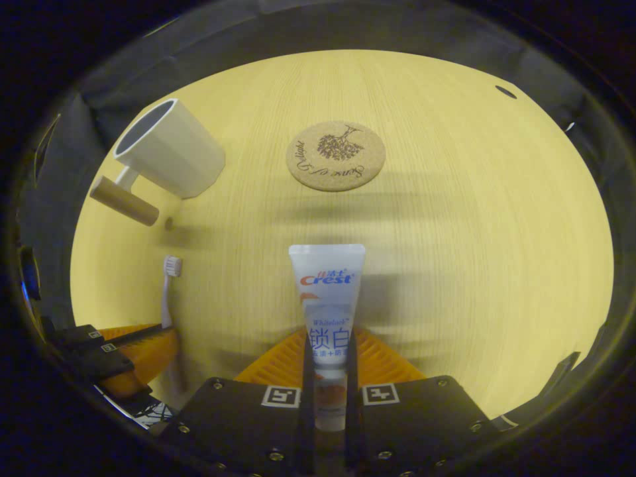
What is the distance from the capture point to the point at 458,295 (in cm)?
13.8

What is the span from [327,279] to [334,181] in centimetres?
10.9

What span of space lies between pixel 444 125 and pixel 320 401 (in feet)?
1.063

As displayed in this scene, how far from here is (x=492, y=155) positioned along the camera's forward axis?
6.53 inches

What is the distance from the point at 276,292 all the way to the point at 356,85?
0.313m

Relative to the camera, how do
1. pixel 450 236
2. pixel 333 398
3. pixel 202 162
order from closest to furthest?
pixel 333 398 < pixel 450 236 < pixel 202 162

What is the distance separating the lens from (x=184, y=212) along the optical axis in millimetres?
196

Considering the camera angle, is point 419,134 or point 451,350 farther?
point 419,134

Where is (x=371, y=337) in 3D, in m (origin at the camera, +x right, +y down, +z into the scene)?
(0.035, 0.074, 0.124)

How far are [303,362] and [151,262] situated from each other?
20.7 cm

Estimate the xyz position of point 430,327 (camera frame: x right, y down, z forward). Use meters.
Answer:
(0.086, 0.078, 0.135)

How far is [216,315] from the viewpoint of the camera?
0.161m

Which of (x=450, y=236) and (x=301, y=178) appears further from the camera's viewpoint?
(x=301, y=178)

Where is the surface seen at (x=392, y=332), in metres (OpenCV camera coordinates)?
(0.055, 0.080, 0.139)

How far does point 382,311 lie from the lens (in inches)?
5.70

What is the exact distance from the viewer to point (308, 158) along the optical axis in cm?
18.8

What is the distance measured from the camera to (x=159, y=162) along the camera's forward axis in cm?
13.1

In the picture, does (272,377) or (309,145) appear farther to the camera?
(309,145)

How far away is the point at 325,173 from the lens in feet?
0.592

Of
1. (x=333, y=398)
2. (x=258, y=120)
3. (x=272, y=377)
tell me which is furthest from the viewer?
(x=258, y=120)

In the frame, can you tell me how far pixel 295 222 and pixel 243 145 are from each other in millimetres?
128

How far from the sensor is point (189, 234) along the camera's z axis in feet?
0.615

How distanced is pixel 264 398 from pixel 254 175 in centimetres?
19.8
